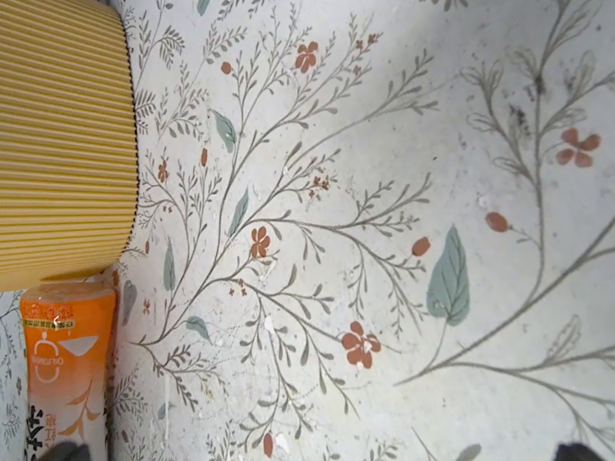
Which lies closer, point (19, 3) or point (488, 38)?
point (488, 38)

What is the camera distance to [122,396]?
0.353 meters

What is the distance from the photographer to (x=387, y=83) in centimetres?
19.0

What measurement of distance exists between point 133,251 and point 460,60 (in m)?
0.260

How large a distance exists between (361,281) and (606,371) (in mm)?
92

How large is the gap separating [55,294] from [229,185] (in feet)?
0.495

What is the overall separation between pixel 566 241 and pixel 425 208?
5.1 centimetres

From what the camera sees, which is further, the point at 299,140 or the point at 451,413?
the point at 299,140

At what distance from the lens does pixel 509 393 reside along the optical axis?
0.519ft

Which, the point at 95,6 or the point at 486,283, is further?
the point at 95,6

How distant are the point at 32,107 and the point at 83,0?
0.100 meters

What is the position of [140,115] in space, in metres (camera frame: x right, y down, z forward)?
(-0.119, -0.078, 0.336)

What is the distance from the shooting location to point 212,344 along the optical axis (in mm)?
276

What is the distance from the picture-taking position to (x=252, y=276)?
0.251 metres

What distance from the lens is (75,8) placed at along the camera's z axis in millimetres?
329

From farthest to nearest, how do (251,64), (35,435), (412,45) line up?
(35,435) → (251,64) → (412,45)

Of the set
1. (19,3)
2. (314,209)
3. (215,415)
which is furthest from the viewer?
(19,3)

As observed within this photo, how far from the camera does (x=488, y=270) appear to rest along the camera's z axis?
0.162 metres

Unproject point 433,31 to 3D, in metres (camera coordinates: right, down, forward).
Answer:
(0.048, -0.072, 0.175)

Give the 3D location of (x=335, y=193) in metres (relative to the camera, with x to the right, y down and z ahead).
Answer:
(0.012, -0.016, 0.210)

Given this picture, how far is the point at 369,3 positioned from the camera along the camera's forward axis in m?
0.195

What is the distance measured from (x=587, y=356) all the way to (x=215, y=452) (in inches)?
8.12

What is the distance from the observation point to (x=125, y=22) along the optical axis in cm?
35.2
